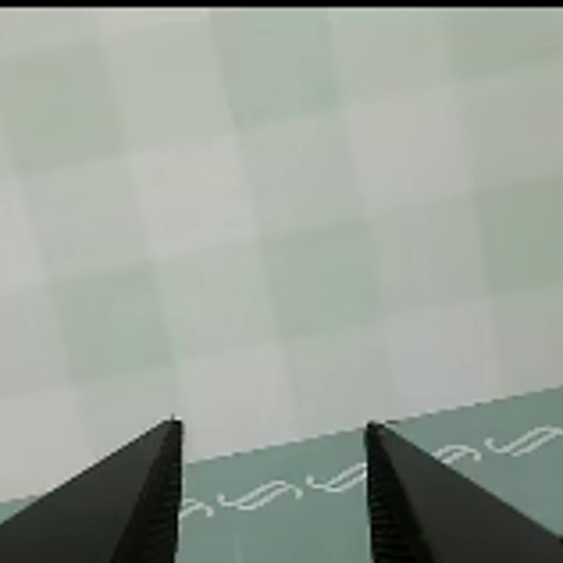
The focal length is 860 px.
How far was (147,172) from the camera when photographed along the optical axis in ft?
0.98

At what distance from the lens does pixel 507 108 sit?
0.30 meters

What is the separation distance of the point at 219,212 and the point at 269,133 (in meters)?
0.03

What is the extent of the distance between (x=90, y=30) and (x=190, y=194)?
64 mm

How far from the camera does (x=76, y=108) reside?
11.66 inches

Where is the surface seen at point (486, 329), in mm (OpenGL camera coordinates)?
(75, -18, -312)

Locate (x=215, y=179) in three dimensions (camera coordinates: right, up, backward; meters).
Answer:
(-0.023, 0.035, -0.301)

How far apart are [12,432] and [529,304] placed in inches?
7.69

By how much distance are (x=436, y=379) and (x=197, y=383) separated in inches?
3.46

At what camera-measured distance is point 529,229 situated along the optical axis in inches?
12.02

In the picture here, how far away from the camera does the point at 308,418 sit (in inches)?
12.46

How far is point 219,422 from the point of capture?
12.45 inches

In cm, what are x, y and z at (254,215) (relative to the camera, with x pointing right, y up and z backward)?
(-0.9, 2.3, -30.3)

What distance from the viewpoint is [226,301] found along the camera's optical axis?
309 millimetres

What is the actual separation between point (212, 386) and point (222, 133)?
91 mm

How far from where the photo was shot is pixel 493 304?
0.31 m

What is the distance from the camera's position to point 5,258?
1.000ft

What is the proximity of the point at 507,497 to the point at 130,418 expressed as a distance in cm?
14.6
